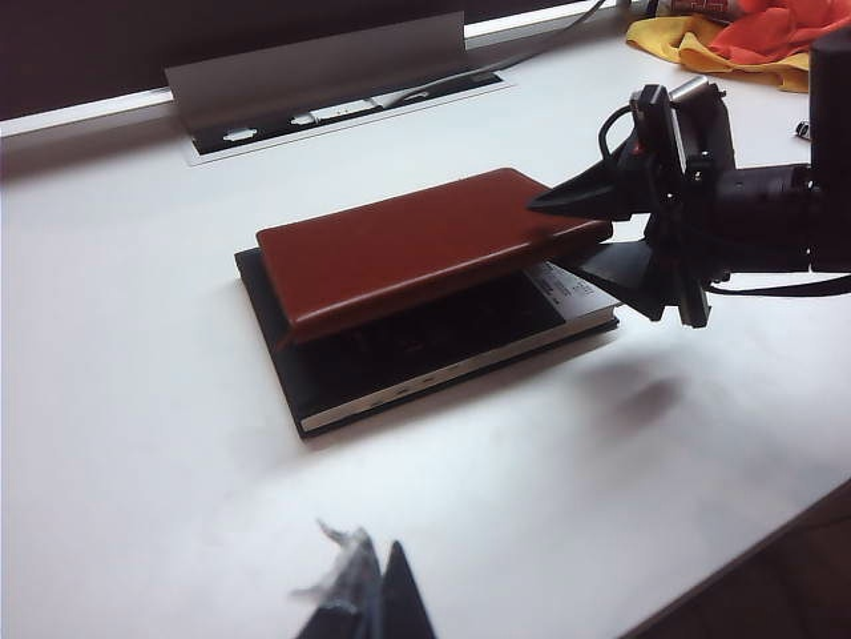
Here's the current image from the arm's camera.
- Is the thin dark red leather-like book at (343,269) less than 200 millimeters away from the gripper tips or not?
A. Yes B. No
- B
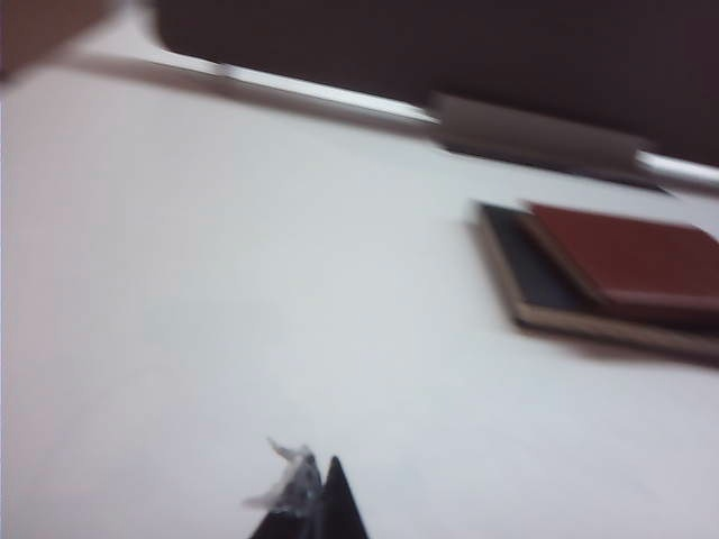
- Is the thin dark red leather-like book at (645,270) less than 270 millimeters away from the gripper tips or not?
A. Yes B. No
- B
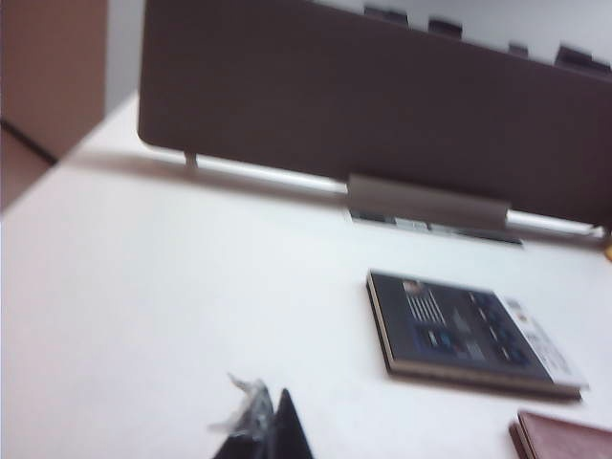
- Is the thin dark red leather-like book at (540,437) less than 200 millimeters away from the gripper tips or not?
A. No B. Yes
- A
